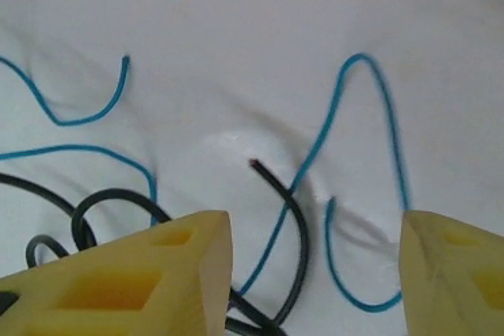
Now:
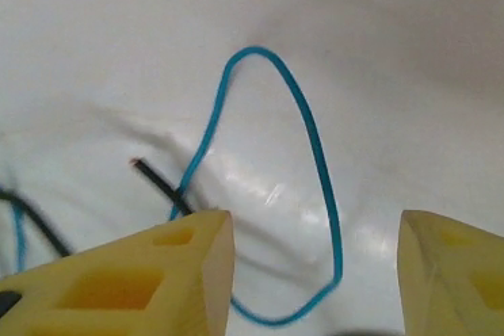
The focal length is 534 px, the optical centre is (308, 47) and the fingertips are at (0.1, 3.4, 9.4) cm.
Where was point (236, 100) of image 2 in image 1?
[347, 101]
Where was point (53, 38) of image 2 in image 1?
[202, 45]
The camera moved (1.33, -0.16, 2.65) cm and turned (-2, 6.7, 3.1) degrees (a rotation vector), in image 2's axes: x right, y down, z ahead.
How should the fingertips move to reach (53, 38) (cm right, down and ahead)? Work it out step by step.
Match in image 1: (202, 45)
Lens distortion: small
Corrected for the turn = (202, 45) rotated by (2, -6.7, -3.1) degrees = (135, 34)
Parallax in x = 135 - 53 = 82 px
Pixels from centre = 135 - 308 = -173 px
Depth = (focal length * move right - pixels from centre * move ahead) / parallax = (534 * 1.33 - (-173) * 2.65) / 82 = (710.22 - (-458.45)) / 82 = 1168.67 / 82 = 14.3 cm
Right of the camera = (x - centre x) * depth / focal length = (53 - 308) * 14.3 / 534 = -6.8 cm
Down from the camera = (y - centre y) * depth / focal length = (38 - 47) * 14.3 / 534 = -0.2 cm
Offset = (right, down, depth) - fingertips = (-6.8, -0.2, 14.3) - (0.1, 3.4, 9.4) = (-6.9, -3.6, 4.9) cm
Would closing now pinch that exact spot? no
